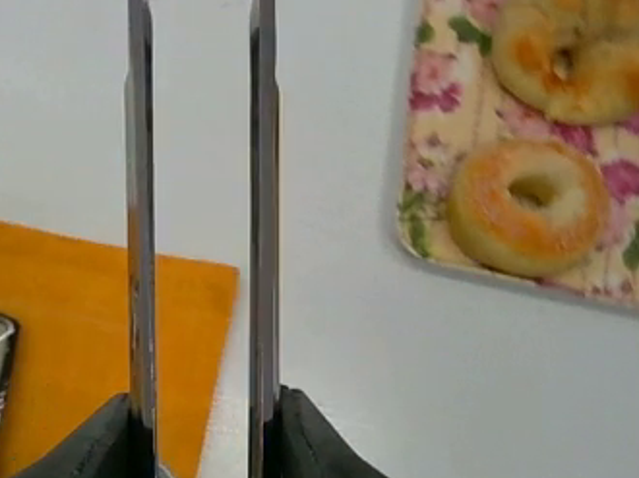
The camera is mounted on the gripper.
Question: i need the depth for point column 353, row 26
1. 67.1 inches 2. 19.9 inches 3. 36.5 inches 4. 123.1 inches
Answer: 2

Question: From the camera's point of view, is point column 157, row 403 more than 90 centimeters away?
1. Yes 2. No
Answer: 2

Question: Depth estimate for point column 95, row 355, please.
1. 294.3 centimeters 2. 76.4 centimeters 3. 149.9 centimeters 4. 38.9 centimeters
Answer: 4

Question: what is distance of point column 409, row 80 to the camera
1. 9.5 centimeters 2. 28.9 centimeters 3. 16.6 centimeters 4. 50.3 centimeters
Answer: 4

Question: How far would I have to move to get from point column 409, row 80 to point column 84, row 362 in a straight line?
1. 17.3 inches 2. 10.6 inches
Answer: 2

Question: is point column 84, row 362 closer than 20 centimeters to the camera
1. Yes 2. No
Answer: 2

